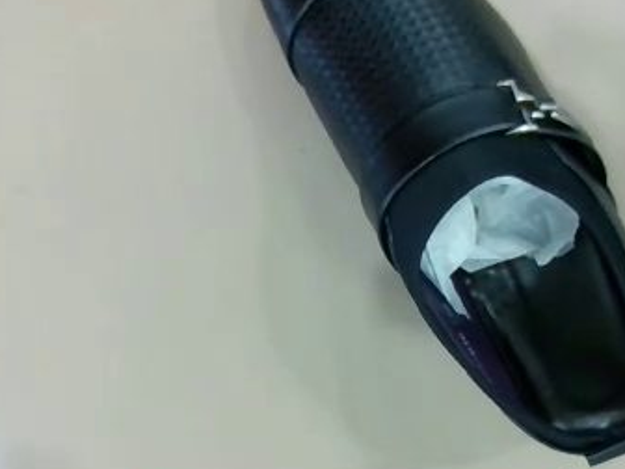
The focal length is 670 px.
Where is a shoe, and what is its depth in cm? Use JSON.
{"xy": [439, 112], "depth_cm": 21.6}
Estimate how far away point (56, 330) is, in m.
0.361
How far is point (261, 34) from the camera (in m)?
0.304
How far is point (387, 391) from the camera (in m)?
0.324
